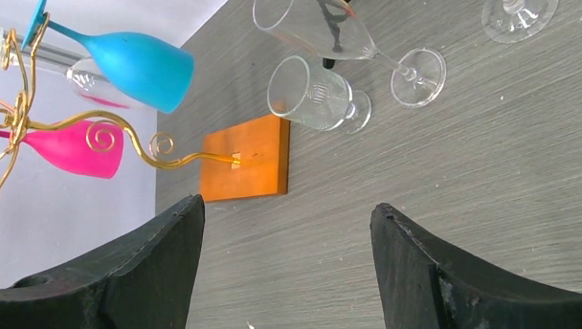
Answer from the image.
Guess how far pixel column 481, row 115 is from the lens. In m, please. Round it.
That's 0.40 m.
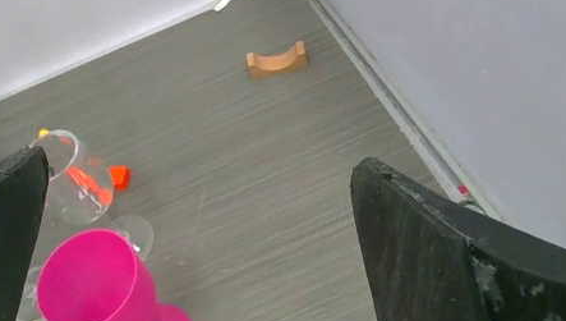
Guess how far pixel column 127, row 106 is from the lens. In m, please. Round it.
That's 0.75 m.
